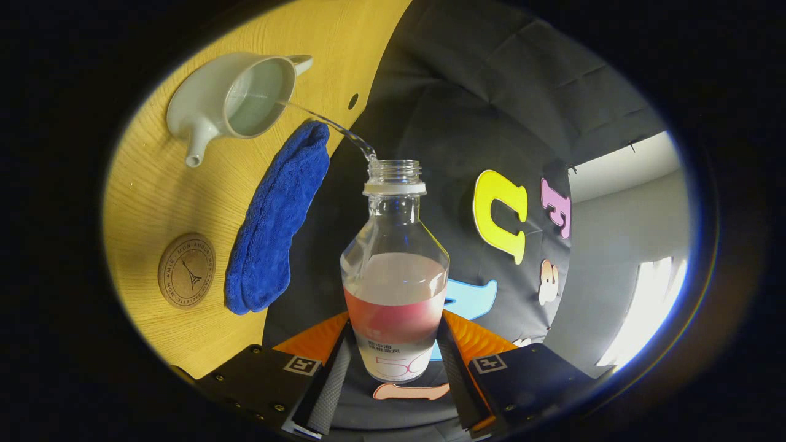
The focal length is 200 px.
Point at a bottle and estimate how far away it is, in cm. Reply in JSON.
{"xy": [394, 261], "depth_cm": 8.5}
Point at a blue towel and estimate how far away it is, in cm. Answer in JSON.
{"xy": [258, 269], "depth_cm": 25.2}
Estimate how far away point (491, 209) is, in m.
0.627
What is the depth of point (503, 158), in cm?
69.5
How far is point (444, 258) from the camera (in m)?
0.095
